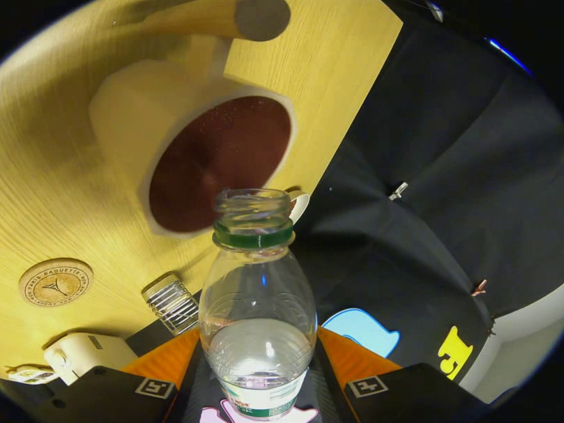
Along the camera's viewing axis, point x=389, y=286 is 74.9 cm out.
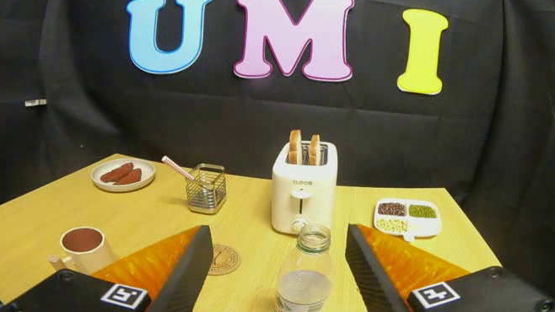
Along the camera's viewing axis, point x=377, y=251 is 11.9 cm out.
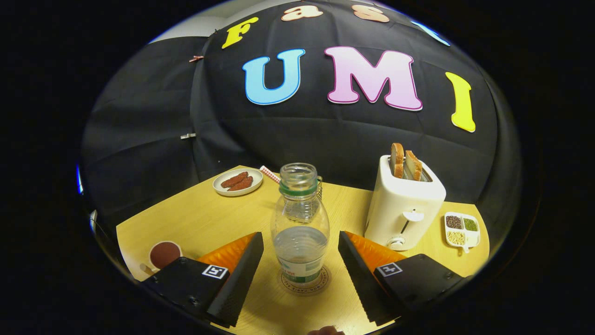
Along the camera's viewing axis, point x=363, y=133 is 50.1 cm out.
